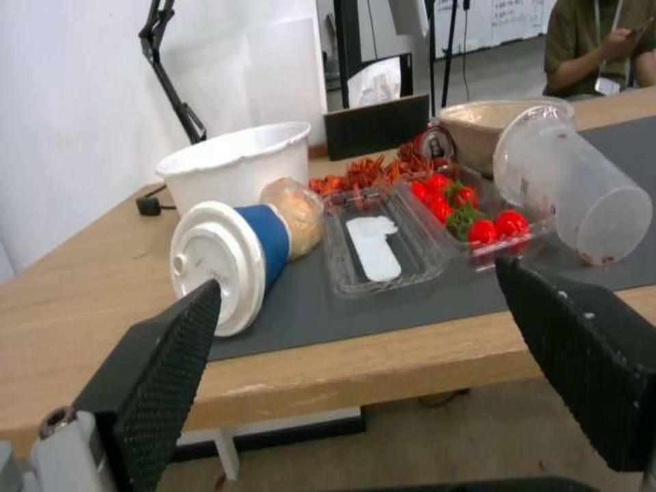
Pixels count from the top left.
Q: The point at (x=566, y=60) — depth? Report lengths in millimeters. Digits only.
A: 1650
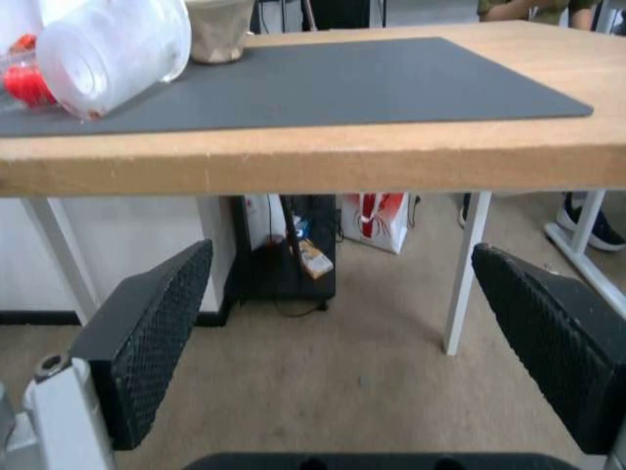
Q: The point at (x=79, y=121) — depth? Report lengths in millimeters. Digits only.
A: 261
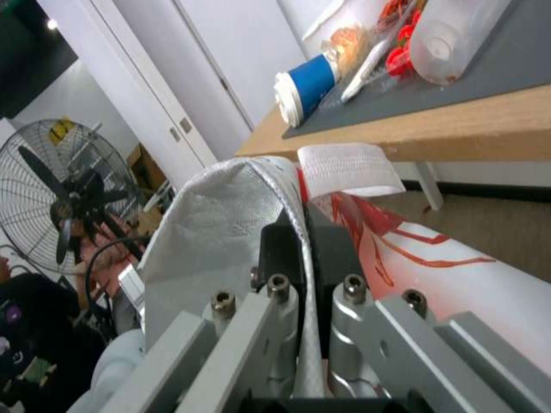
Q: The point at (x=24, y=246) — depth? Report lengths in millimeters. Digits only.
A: 1096
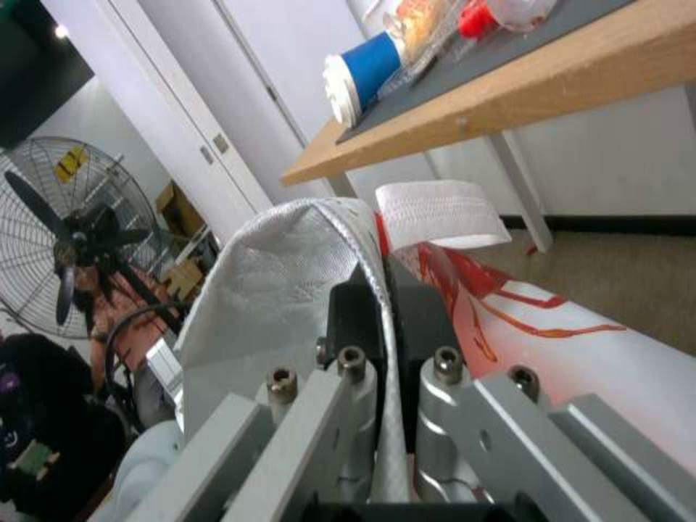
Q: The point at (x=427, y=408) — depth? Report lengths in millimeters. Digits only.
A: 91
